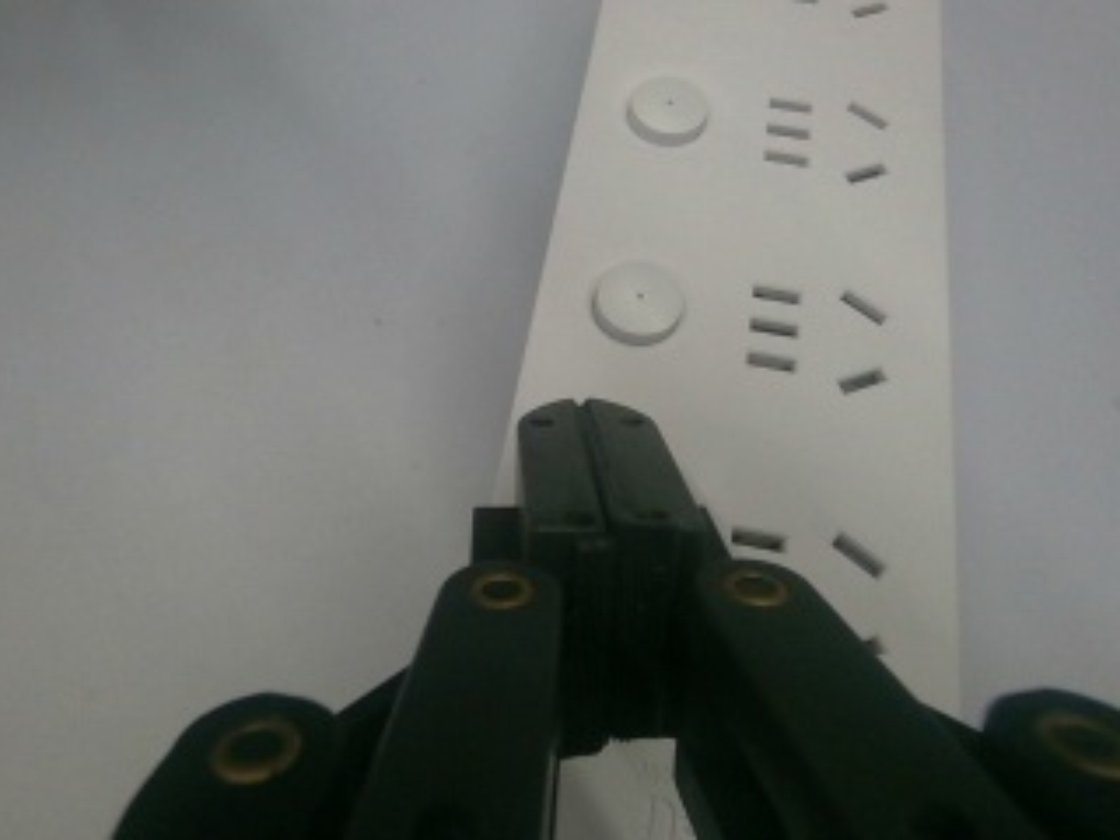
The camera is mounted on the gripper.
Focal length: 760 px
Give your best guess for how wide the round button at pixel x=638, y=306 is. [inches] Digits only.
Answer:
0.6
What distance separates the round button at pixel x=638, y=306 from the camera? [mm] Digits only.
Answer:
126
